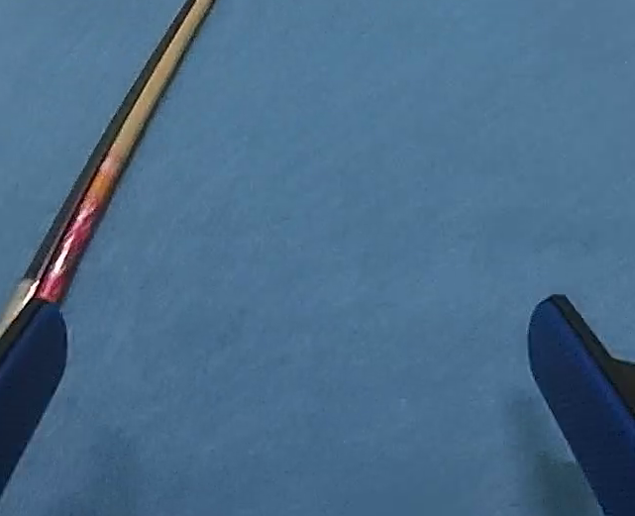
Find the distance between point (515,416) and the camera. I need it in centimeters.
Approximately 13.3 centimeters.
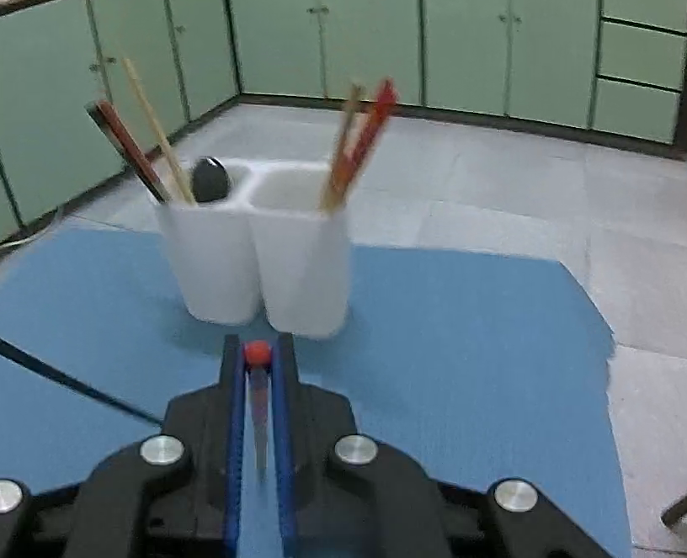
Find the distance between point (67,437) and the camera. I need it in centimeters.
Approximately 33.0 centimeters.
